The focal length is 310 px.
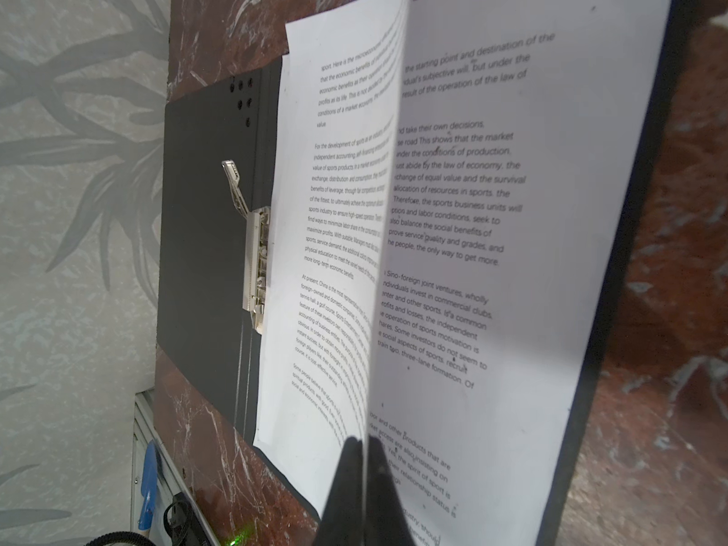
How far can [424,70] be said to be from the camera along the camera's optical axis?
156mm

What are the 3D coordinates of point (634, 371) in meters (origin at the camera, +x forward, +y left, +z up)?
(0.110, -0.096, -0.033)

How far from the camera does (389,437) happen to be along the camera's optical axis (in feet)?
0.579

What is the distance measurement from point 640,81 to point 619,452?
0.122 metres

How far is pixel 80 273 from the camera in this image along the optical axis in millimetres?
445

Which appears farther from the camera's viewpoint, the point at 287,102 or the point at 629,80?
the point at 287,102

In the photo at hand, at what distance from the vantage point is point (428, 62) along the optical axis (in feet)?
0.507

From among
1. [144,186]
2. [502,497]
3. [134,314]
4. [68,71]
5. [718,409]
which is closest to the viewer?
[718,409]

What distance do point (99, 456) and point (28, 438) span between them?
110 mm

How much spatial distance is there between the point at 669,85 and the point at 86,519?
0.863 m

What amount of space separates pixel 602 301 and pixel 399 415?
0.110 metres

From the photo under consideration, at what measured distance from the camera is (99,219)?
0.447 metres

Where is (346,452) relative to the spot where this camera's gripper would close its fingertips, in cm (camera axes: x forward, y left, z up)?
(-1.0, 0.2, 0.5)

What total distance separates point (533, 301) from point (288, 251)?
168mm

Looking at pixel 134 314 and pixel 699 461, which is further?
pixel 134 314

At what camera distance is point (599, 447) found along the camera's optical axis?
11.7 cm

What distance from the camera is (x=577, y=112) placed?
11.6 centimetres

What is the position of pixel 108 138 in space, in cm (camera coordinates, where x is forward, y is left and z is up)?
(43.2, 36.4, 18.0)

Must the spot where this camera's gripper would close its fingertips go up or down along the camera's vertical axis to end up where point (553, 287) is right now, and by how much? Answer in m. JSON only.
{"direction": "up", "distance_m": 0.046}

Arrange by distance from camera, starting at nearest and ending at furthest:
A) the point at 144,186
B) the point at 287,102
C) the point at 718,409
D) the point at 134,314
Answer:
the point at 718,409 → the point at 287,102 → the point at 144,186 → the point at 134,314

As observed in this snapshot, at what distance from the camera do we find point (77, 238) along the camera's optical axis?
0.434 meters

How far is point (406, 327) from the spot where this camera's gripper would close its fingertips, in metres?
0.081

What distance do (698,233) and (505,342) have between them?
7.0 centimetres

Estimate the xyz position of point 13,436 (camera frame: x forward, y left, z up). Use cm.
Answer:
(43.2, 50.8, -22.1)

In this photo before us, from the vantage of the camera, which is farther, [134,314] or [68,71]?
[134,314]

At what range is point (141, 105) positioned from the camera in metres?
0.451

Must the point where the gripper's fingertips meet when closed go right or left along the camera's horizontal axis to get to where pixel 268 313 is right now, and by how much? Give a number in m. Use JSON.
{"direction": "left", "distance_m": 0.077}
